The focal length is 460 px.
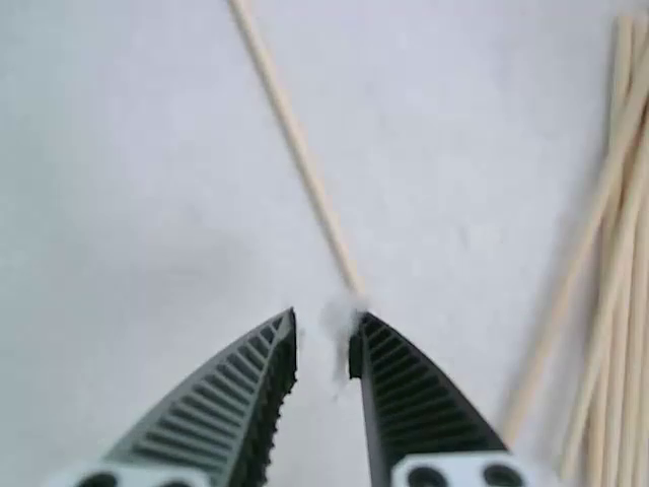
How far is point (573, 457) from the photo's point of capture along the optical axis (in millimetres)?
190

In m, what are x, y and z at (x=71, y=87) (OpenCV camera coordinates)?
(-0.115, -0.071, 0.208)

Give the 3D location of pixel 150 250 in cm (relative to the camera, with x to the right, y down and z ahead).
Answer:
(-8.1, 0.3, 21.2)

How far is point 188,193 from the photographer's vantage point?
20.7 centimetres

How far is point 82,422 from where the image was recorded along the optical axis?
22.5cm

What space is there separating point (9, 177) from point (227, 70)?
11.8 centimetres

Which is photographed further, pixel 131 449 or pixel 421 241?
pixel 421 241

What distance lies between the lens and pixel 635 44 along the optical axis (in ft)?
0.581

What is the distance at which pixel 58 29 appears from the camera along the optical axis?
206 mm

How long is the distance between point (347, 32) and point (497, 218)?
99 mm

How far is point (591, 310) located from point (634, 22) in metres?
0.114

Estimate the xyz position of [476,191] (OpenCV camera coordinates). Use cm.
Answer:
(6.3, -2.2, 19.0)

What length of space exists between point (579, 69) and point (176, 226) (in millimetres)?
181

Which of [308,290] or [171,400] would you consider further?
[308,290]

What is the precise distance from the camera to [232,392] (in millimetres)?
96

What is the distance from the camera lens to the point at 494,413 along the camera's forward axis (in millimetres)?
196

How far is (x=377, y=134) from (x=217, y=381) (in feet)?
0.425

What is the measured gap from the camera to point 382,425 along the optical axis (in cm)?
8.9

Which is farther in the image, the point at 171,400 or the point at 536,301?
the point at 536,301

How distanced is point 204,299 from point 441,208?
11.4 centimetres

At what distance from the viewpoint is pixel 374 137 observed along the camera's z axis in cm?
19.4
